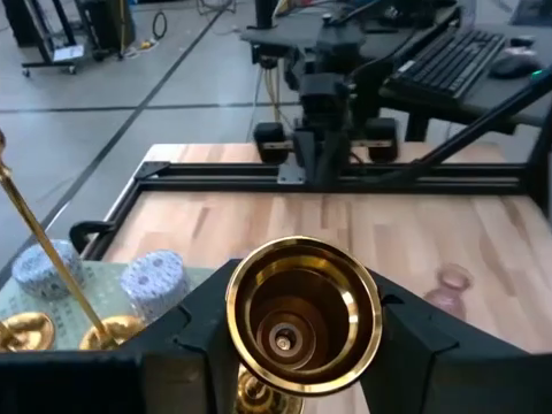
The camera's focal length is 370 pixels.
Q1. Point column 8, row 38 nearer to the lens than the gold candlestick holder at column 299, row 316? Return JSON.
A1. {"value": false}

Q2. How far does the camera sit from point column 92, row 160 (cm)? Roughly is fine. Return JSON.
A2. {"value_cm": 239}

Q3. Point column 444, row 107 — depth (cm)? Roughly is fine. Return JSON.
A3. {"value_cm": 78}

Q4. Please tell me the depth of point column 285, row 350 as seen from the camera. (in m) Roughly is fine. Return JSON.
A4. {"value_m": 0.09}

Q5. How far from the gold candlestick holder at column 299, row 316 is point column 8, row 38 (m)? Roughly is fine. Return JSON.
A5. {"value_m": 6.25}

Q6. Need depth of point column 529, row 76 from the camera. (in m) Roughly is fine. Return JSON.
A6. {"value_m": 0.86}

